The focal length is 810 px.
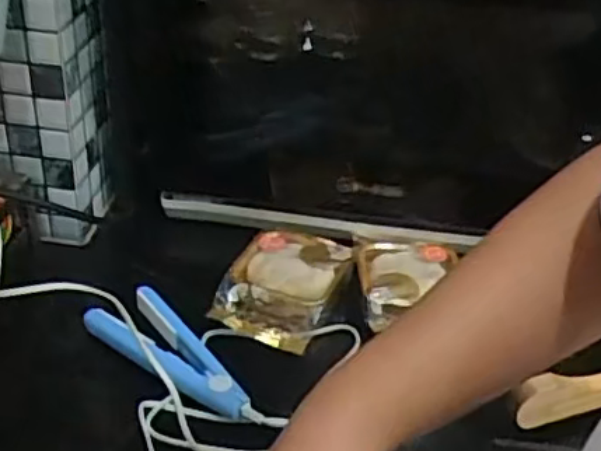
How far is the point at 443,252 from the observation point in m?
0.741

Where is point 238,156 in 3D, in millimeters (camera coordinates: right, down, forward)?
(-76, -85, 996)

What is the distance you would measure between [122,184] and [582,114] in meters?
0.645

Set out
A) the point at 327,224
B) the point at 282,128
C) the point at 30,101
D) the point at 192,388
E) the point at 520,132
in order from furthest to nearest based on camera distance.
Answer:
the point at 520,132
the point at 282,128
the point at 327,224
the point at 30,101
the point at 192,388

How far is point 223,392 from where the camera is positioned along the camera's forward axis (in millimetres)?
591

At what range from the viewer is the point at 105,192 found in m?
0.793

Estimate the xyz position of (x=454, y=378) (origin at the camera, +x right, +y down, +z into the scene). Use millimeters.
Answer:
(68, 67, 359)

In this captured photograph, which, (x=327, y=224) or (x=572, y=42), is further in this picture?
(x=572, y=42)

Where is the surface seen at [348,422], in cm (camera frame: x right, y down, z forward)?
(2.0, 8.3, 34.3)

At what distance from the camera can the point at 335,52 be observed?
1137mm

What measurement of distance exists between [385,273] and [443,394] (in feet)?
1.149

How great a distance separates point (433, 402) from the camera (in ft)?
1.173

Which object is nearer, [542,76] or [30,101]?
[30,101]

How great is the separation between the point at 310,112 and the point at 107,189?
299mm

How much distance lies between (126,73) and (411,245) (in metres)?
0.352

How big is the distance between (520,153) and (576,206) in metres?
0.753

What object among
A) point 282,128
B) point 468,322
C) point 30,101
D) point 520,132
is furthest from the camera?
point 520,132

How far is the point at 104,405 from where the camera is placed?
732 mm

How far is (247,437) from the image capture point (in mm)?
578

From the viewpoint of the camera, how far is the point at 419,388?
1.162ft

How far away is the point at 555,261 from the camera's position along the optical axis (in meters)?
0.369

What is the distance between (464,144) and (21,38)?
0.602m

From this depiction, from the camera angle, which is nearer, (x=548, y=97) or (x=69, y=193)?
(x=69, y=193)
